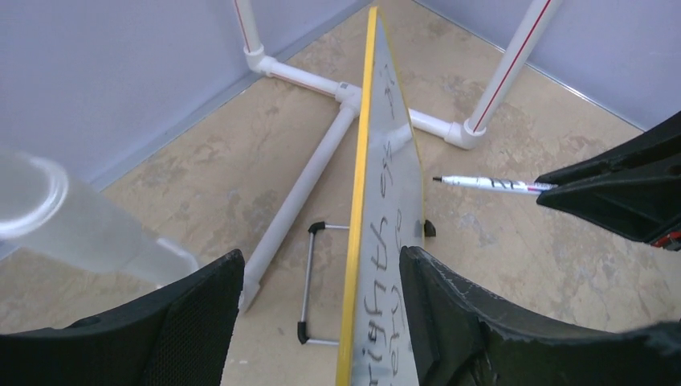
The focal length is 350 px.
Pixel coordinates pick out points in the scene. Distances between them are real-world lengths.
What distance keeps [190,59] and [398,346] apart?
501mm

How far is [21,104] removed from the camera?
1.288 ft

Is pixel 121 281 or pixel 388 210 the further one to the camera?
pixel 121 281

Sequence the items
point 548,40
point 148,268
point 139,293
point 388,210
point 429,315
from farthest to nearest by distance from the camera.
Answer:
point 548,40, point 139,293, point 388,210, point 148,268, point 429,315

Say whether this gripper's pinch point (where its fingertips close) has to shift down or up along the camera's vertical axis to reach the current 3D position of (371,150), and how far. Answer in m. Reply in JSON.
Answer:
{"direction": "up", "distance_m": 0.053}

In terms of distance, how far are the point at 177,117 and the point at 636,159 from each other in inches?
23.11

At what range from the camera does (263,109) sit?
22.59 inches

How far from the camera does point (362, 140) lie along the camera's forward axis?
0.682 ft

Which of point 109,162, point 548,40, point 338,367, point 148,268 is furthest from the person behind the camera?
point 548,40

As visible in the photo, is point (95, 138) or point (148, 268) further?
point (95, 138)

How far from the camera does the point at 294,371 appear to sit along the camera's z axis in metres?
0.400

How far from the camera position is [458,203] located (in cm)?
50.6

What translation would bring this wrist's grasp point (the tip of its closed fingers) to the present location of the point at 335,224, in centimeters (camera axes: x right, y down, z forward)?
(-0.7, 1.6, 33.6)

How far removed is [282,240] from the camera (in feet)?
1.513

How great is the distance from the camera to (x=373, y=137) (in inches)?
8.91

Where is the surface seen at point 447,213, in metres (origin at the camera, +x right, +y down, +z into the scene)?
(0.147, 0.025, 0.498)

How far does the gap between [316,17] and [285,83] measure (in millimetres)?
169

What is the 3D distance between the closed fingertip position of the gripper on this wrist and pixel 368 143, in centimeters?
8.5

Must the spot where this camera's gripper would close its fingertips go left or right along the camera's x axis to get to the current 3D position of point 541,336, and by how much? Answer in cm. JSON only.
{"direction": "right", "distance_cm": 4.0}

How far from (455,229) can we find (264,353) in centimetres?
29.9

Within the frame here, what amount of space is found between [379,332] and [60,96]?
47.0cm

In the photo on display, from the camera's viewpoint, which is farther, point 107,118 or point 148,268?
point 107,118

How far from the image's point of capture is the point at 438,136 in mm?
559

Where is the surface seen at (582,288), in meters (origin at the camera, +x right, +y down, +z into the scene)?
(0.315, 0.123, 0.455)

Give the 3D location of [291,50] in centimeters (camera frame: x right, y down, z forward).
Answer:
(-10.1, -27.2, 64.3)

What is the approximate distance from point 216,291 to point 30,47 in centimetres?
43.9

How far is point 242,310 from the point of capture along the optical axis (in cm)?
39.6
